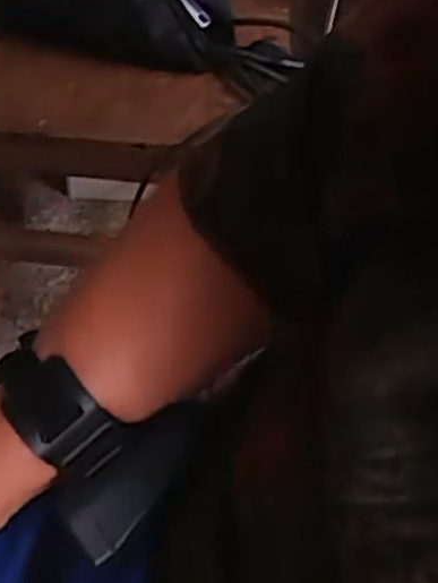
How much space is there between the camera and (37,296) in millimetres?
978

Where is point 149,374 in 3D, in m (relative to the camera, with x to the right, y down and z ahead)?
(-0.032, 0.036, 0.350)

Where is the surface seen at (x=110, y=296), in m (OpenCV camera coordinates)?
(-0.050, 0.002, 0.350)

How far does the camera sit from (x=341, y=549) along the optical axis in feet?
0.82

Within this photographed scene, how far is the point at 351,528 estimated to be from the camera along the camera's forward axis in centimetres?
24.8

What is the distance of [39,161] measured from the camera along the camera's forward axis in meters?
0.59

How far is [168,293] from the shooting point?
1.136 ft

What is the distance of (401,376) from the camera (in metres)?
0.24

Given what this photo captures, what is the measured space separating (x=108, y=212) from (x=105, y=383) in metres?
0.70

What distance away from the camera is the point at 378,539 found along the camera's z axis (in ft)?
0.79

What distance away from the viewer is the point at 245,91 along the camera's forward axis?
0.59 meters

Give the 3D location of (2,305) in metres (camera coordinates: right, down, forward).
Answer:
(-0.278, 0.017, 0.965)

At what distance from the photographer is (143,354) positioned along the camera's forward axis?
350mm
